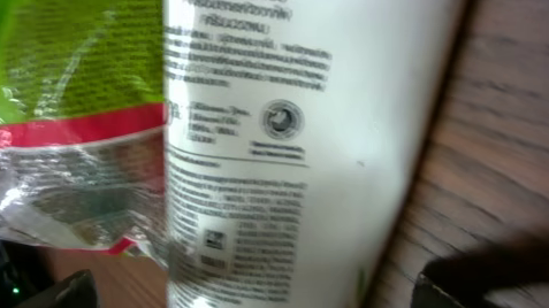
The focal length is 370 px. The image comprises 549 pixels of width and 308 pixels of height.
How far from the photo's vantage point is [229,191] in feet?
0.264

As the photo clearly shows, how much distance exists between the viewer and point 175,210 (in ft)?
0.293

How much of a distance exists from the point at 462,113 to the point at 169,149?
64 millimetres

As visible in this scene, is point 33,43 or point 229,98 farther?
point 33,43

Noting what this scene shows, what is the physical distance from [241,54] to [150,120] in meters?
0.055

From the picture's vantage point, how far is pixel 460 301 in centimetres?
8.0

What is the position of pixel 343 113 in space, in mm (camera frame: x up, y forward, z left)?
(8, 75, -14)

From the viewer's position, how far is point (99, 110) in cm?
10.7

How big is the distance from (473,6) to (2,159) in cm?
13.6

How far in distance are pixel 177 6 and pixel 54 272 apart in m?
0.447

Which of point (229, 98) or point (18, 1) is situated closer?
point (229, 98)

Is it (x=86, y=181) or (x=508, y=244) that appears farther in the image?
(x=86, y=181)

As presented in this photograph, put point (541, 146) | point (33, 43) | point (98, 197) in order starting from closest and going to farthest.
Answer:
point (541, 146) < point (33, 43) < point (98, 197)

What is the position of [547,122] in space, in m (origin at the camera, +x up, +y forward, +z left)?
(0.006, 0.071, -0.050)

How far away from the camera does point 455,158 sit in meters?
0.084

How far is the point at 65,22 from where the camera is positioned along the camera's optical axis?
0.103m

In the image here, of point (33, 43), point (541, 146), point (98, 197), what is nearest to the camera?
point (541, 146)

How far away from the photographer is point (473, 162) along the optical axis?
0.082m

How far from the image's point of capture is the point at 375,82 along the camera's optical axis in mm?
74

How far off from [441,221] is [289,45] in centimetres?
5.6

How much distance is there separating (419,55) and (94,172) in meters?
0.099

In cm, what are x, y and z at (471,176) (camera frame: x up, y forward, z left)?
(-0.5, 8.3, -4.2)

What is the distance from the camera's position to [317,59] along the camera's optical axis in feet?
0.233
